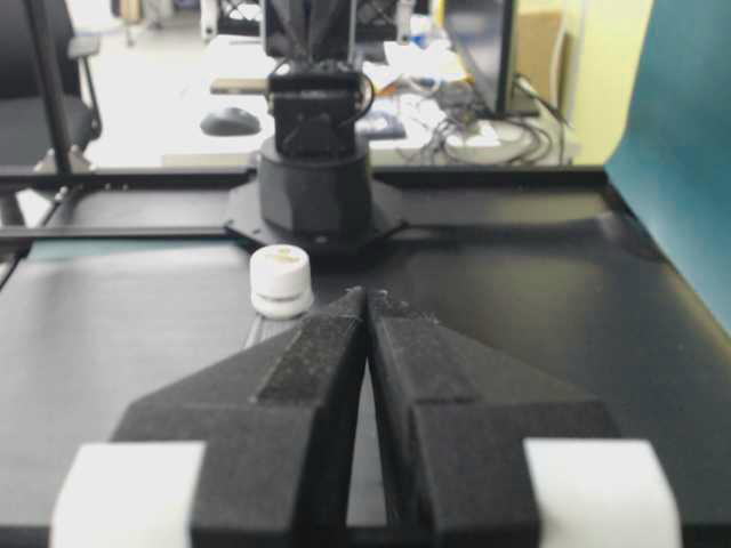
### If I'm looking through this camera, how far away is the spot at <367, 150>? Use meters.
I'd say 0.76 m.

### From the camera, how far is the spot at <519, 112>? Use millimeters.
Estimated at 1263 mm.

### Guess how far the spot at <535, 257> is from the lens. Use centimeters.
Estimated at 79 cm.

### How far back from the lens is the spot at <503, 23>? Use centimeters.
It's roughly 108 cm from the lens.

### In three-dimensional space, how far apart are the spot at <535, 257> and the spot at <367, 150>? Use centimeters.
Roughly 21 cm.

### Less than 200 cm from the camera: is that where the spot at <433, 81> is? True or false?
true

